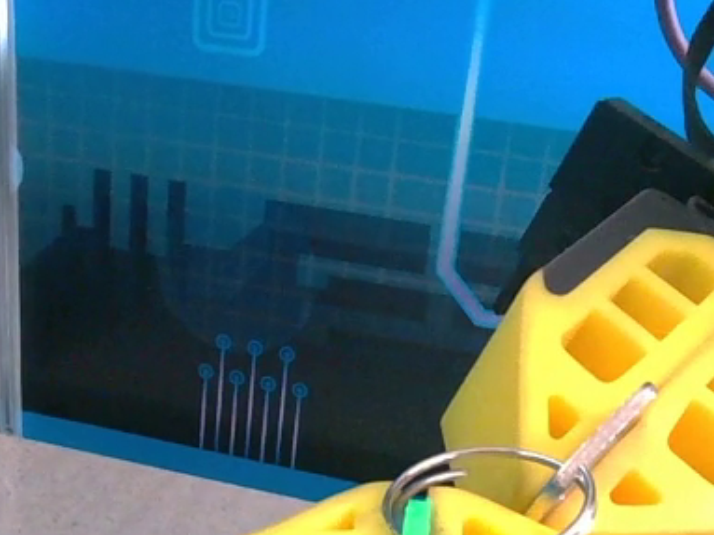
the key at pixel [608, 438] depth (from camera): 4 inches
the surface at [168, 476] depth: 30 inches
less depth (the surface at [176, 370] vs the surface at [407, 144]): The surface at [407, 144]
